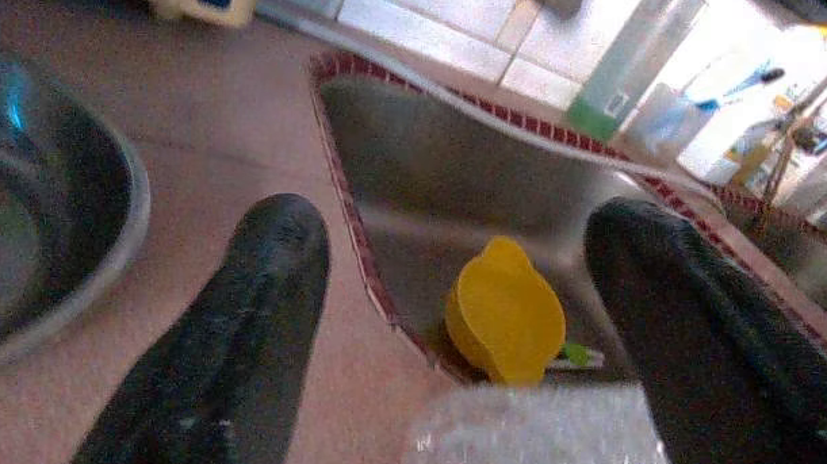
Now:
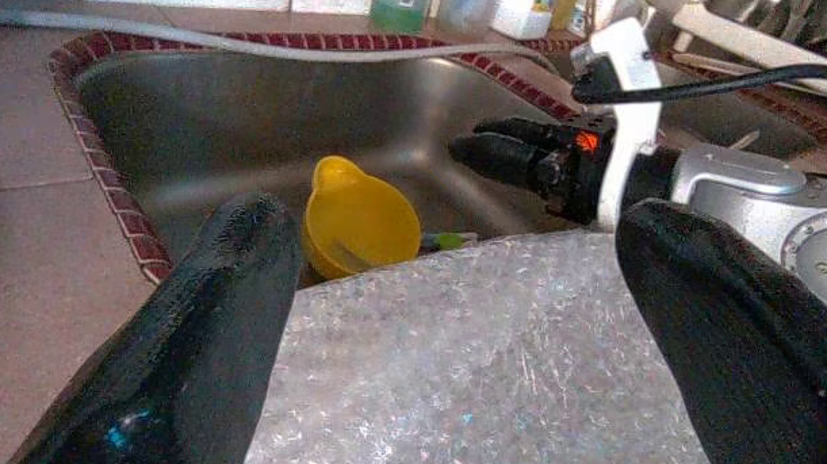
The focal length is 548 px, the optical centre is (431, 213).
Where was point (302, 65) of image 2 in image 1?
[497, 136]
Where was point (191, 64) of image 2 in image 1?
[407, 102]
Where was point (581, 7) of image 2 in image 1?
[767, 169]
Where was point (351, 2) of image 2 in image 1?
[554, 93]
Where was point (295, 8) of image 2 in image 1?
[504, 84]
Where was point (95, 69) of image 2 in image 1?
[334, 82]
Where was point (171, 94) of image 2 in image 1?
[382, 124]
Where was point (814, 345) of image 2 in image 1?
on the gripper
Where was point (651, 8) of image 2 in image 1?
out of view
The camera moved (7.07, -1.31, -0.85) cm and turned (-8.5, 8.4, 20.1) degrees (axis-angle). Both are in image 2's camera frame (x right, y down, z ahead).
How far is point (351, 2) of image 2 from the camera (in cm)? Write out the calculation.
Same point in image 1: (554, 93)
Lens distortion: small
With the camera's turn undone = (554, 93) rotated by (8.5, -8.4, -20.1) degrees = (413, -14)
Shift in x = 413 - 351 = 62 px
Pixels from centre = 413 - 431 = -18 px
Depth = (focal length * move right - pixels from centre * move ahead) / shift = (548 * 7.07 - (-18) * (-0.85)) / 62 = (3874.36 - 15.3) / 62 = 3859.06 / 62 = 62.2 cm
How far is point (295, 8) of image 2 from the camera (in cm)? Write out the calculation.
Same point in image 1: (504, 84)
Lens distortion: small
With the camera's turn undone = (504, 84) rotated by (8.5, -8.4, -20.1) degrees = (361, -8)
Shift in x = 361 - 295 = 66 px
Pixels from centre = 361 - 431 = -70 px
Depth = (focal length * move right - pixels from centre * move ahead) / shift = (548 * 7.07 - (-70) * (-0.85)) / 66 = (3874.36 - 59.5) / 66 = 3814.86 / 66 = 57.8 cm
